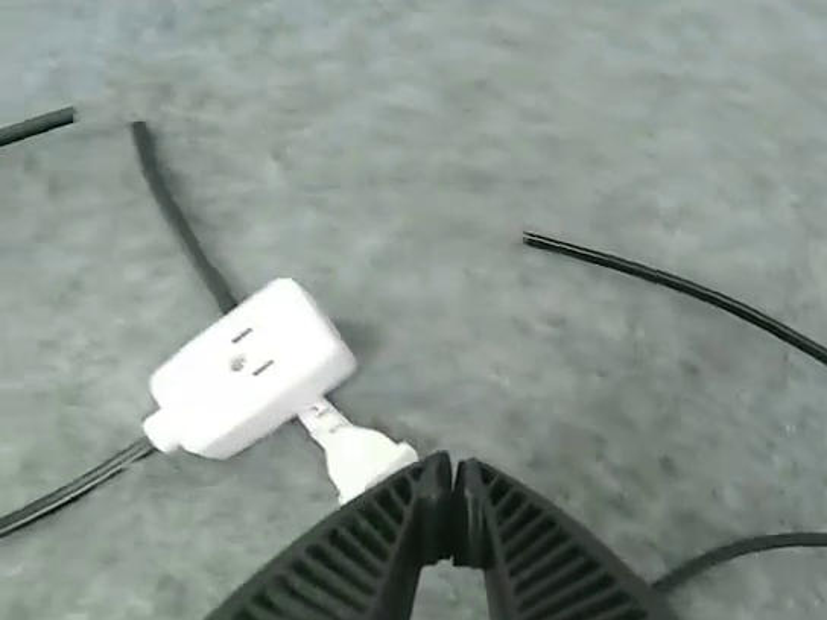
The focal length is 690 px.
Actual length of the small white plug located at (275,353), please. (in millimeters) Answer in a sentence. From one end to the other, the small white plug located at (275,353) is roughly 59 millimeters.
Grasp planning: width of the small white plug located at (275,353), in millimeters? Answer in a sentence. A grasp on the small white plug located at (275,353) requires a jaw opening of about 34 millimeters.
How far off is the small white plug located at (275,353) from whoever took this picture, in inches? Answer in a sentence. The distance between the lens and the small white plug located at (275,353) is 7.6 inches.
